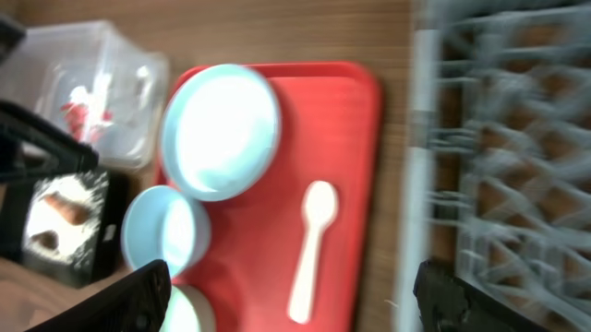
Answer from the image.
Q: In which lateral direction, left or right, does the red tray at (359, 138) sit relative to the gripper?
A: right
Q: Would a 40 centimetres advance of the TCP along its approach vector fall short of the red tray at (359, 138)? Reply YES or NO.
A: NO
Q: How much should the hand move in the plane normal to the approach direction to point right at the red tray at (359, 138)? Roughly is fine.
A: 7 centimetres right and 4 centimetres down
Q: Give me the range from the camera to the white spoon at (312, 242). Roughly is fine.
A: 33 centimetres
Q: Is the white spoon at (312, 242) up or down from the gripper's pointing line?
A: down
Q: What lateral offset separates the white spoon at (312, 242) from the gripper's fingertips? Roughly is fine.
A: 2 centimetres right
